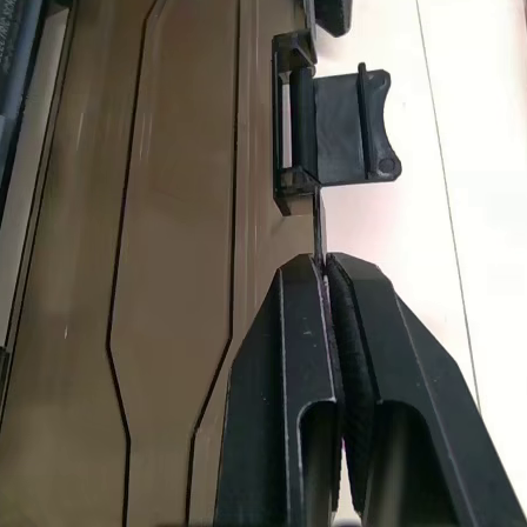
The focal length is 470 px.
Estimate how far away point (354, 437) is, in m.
0.063
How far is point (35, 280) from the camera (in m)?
0.142
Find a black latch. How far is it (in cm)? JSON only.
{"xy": [340, 145], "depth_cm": 12.4}
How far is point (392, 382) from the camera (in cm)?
6.1
